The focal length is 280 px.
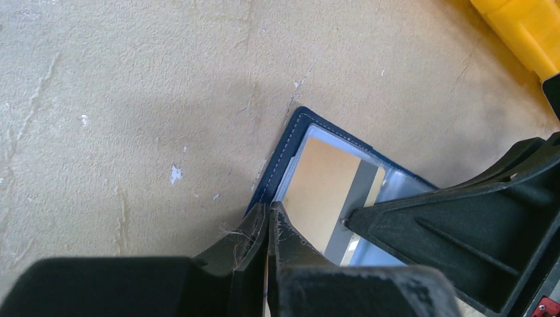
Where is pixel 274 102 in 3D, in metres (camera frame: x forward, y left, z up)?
(0.151, 0.005, 0.031)

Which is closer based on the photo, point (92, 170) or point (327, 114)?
point (92, 170)

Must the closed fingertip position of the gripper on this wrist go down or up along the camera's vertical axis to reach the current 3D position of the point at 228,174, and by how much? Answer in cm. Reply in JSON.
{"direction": "up", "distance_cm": 1.8}

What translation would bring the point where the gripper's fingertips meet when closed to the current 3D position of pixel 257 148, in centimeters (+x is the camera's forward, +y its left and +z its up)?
(0.2, 0.6, 3.2)

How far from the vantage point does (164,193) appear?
133 mm

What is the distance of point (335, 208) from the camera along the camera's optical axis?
17.5 cm

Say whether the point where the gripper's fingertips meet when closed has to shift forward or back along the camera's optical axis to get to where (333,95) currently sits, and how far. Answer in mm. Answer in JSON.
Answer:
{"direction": "forward", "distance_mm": 19}

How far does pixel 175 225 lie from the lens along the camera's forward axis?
137 millimetres

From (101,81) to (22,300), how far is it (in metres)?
0.110

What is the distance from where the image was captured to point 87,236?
0.397ft

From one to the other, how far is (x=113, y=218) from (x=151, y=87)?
0.060 meters

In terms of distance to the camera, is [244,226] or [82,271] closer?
[82,271]

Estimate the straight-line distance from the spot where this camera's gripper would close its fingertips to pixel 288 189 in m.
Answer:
0.018

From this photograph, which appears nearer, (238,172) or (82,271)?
(82,271)

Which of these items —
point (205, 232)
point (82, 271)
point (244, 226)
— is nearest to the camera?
point (82, 271)

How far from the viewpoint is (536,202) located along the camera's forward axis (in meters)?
0.137

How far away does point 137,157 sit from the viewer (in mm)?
126

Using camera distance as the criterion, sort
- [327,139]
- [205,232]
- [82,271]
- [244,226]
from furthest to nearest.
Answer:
1. [327,139]
2. [205,232]
3. [244,226]
4. [82,271]

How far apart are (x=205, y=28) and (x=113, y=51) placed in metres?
0.041

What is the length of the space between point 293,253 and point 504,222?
0.421 feet

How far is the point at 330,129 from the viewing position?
0.168m

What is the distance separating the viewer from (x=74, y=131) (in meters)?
0.115

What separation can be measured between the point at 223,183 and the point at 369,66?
0.374 ft

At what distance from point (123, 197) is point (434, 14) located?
0.733 feet

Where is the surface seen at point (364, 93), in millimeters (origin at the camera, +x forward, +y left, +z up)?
(177, -50, 42)

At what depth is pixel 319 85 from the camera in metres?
0.162

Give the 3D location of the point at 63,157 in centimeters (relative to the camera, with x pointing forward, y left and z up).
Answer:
(11.4, 9.0, 0.2)
